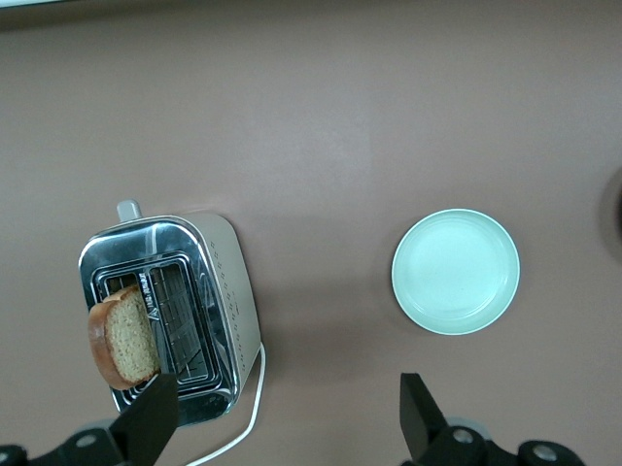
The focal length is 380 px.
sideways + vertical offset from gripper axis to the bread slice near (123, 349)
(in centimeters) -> left by 19.7, down by 8.1
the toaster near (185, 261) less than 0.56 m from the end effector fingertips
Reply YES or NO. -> YES
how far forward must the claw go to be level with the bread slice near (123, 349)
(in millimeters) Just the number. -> 236
